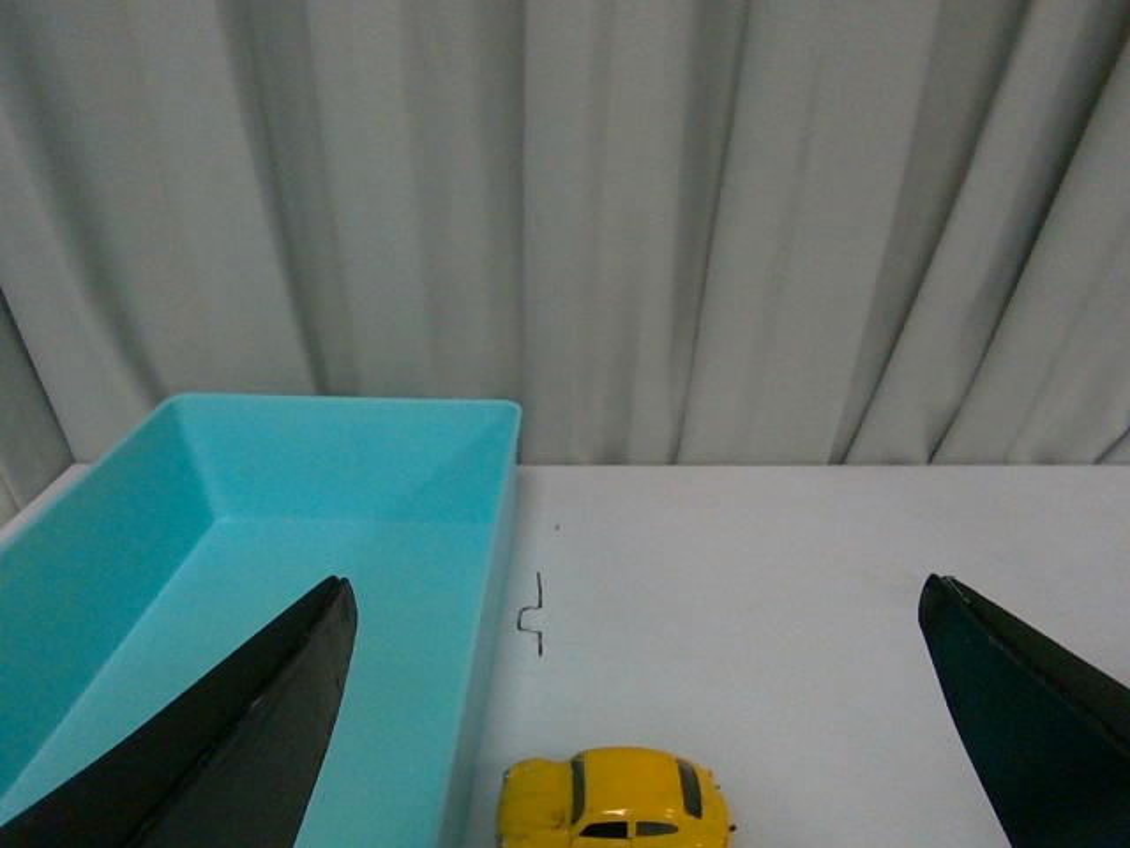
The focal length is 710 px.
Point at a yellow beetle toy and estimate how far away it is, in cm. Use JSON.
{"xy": [615, 799], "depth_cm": 29.7}
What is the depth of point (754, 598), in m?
0.463
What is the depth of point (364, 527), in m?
0.514
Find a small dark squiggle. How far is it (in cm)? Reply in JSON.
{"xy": [535, 615], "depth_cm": 44.5}
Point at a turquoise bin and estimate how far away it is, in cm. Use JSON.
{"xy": [267, 513], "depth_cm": 52.0}
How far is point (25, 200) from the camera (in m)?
0.440
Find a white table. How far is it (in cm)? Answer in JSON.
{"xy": [795, 566], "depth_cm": 49.0}
